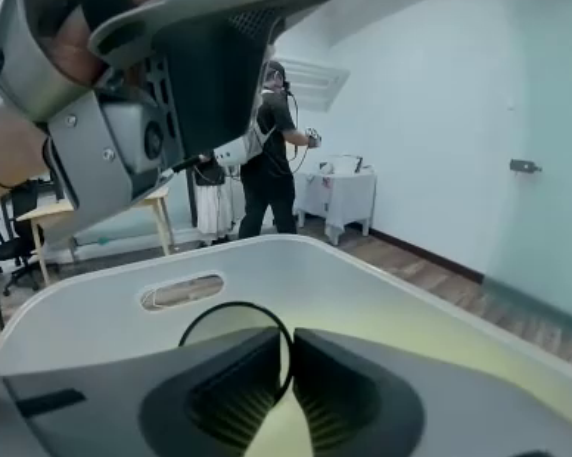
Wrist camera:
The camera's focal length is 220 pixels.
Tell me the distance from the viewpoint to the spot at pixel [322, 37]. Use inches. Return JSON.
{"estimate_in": 82.8}
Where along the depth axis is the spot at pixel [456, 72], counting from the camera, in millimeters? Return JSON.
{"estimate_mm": 1166}
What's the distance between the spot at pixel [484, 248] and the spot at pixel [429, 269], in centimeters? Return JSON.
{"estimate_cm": 47.5}
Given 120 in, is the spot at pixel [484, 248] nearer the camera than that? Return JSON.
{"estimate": true}
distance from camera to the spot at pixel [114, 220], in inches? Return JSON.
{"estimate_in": 82.1}
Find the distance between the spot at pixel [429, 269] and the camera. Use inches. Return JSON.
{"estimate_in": 65.4}
